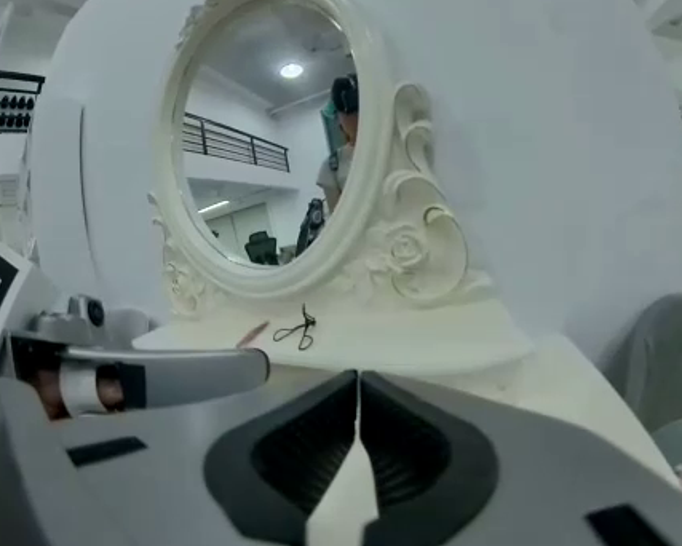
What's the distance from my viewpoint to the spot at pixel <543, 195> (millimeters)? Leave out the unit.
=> 268
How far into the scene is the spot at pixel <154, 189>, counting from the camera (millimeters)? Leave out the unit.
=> 467
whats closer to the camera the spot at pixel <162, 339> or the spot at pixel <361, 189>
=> spot at pixel <361, 189>
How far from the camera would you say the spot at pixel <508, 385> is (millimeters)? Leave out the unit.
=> 215
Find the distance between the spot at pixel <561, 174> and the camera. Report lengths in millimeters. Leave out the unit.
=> 250
